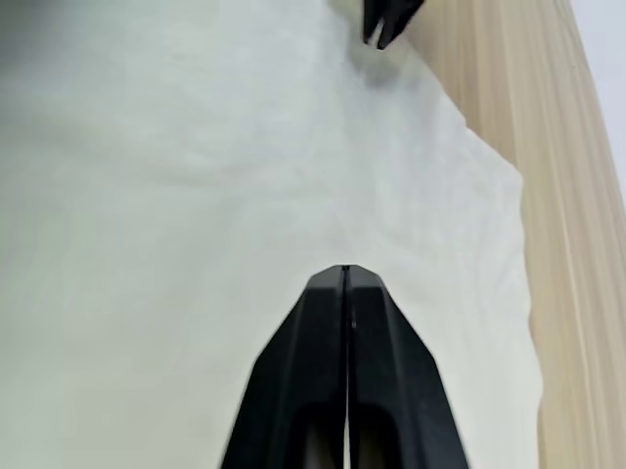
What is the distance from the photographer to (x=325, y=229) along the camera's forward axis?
0.16 m

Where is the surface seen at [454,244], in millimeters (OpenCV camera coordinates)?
(106, -5, 236)

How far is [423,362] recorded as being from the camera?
0.200ft

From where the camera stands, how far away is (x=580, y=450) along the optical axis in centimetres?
29.9

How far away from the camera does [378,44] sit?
0.654 feet

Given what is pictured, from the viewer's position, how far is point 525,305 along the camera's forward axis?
0.28 metres

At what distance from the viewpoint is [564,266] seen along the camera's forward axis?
36.9 cm

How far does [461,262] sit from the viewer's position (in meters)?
0.24

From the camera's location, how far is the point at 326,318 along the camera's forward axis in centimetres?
6.8

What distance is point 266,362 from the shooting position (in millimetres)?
61
